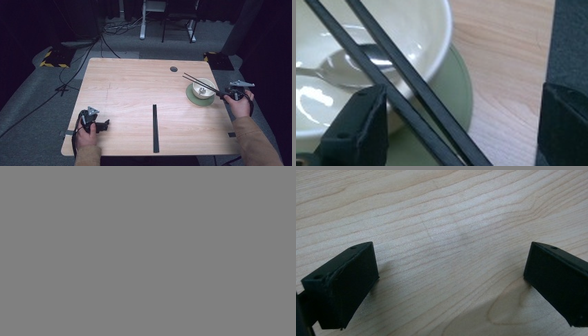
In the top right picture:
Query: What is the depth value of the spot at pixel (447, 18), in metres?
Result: Estimated at 0.142 metres.
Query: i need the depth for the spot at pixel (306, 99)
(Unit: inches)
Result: The camera is 6.6 inches from the spot at pixel (306, 99).
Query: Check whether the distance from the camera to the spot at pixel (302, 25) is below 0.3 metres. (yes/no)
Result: Yes
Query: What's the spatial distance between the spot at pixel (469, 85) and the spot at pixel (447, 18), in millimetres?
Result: Roughly 73 millimetres in a straight line.
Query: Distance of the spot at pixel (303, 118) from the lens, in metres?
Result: Roughly 0.161 metres from the viewpoint.
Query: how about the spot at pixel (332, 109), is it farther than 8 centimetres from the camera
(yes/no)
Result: Yes
